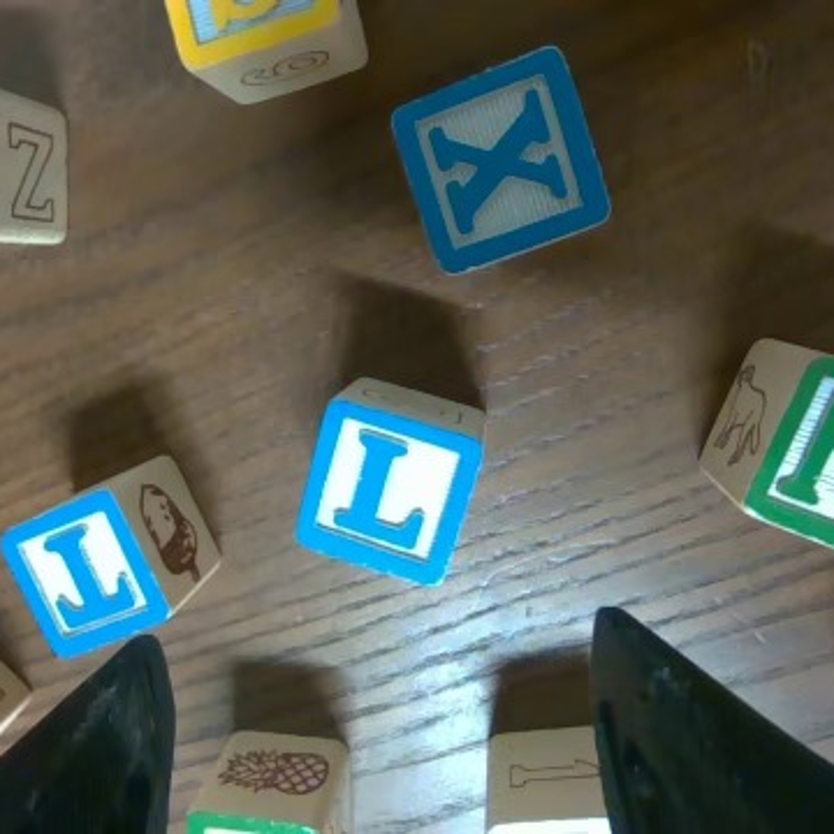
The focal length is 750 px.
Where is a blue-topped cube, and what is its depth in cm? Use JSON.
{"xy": [501, 165], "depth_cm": 12.6}
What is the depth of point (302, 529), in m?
0.144
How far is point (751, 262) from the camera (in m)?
0.149
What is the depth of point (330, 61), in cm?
14.5
